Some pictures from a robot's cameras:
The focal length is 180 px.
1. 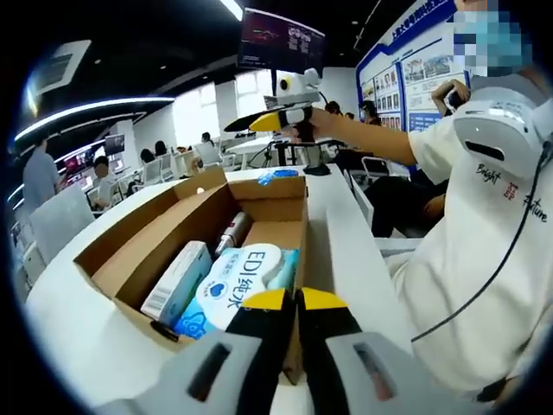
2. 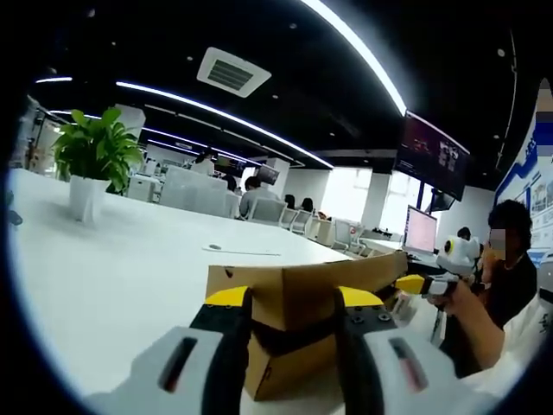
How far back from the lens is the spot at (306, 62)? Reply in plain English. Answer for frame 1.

Maybe 837 millimetres.

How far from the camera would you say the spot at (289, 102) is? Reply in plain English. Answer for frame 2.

That's 2947 millimetres.

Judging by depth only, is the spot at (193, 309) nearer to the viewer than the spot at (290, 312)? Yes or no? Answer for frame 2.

no

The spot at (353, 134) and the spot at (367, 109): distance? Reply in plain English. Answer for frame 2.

About 1099 millimetres apart.

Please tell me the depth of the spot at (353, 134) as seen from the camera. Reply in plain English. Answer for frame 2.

Close to 3668 millimetres.

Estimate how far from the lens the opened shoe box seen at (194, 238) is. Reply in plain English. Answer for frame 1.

The depth is 227 millimetres.

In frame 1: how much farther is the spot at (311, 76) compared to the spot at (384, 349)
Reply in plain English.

Something like 228 millimetres.

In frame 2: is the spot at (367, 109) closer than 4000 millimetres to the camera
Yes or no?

yes

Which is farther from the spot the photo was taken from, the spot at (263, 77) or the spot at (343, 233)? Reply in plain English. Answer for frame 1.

The spot at (263, 77) sits farther back.

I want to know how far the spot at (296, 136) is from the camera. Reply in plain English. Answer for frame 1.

Maybe 325 millimetres.

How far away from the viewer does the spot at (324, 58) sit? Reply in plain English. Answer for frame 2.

It's about 1671 millimetres away.

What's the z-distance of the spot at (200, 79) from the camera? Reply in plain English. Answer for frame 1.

Looks like 3556 millimetres.

